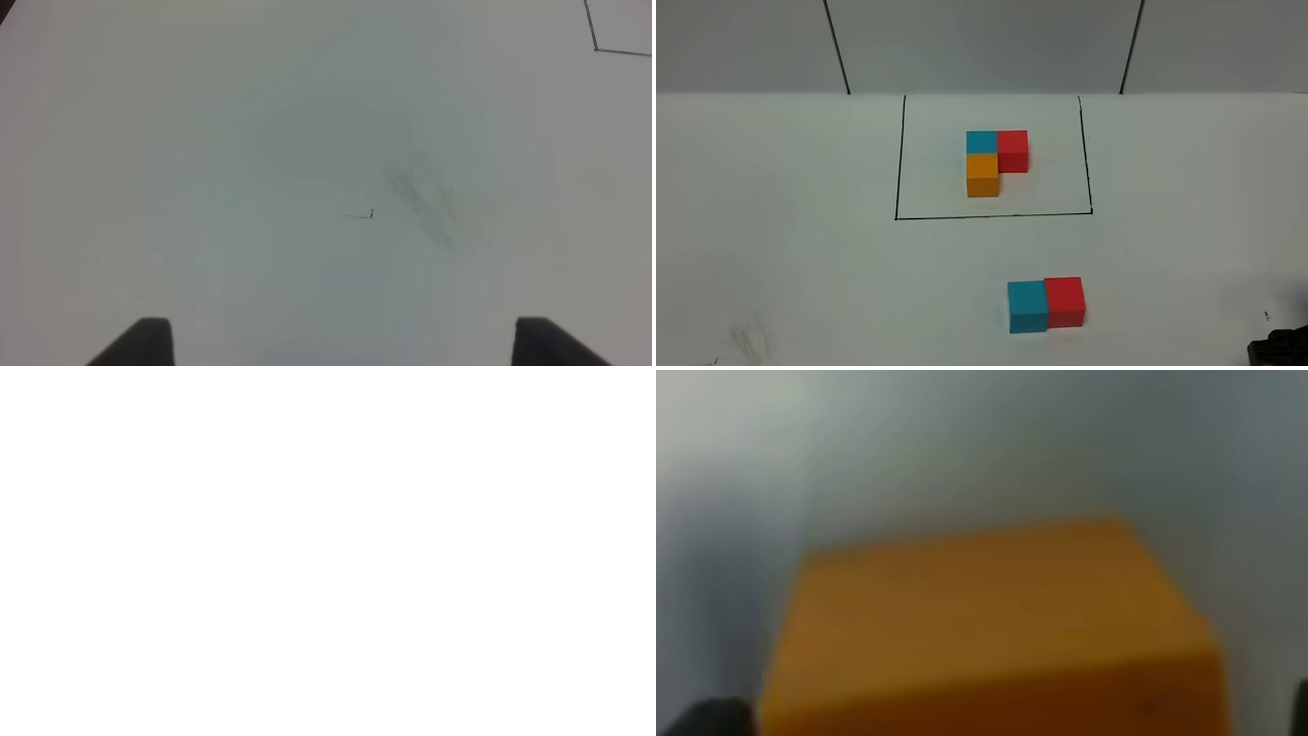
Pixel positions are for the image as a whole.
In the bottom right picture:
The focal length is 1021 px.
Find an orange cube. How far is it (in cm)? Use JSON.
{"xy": [994, 698], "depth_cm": 9.1}
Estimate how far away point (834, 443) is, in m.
0.124
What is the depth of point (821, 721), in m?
0.089
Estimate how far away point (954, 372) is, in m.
0.124
